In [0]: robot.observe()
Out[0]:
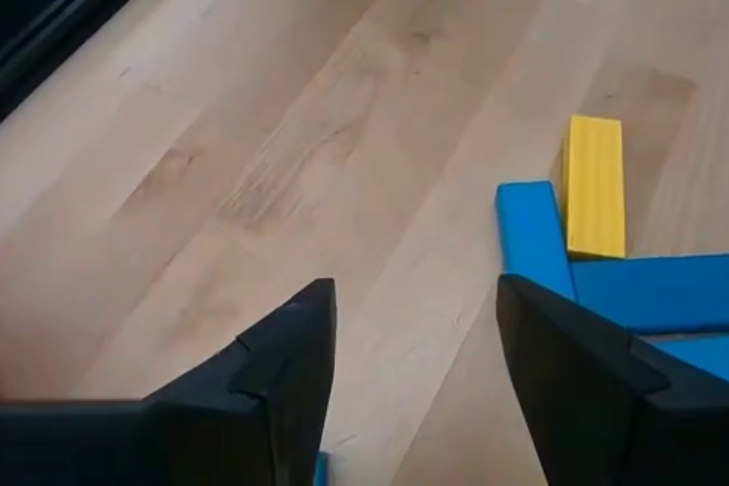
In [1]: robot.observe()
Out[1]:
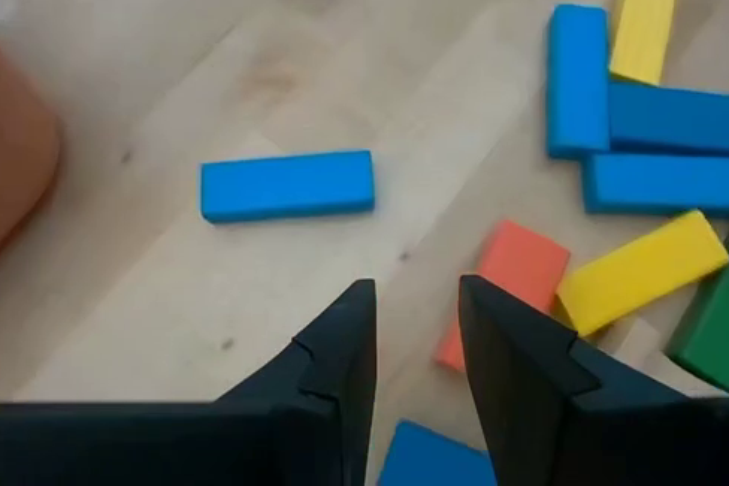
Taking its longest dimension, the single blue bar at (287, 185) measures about 3 inches.
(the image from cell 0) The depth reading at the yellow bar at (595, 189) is 9 inches.
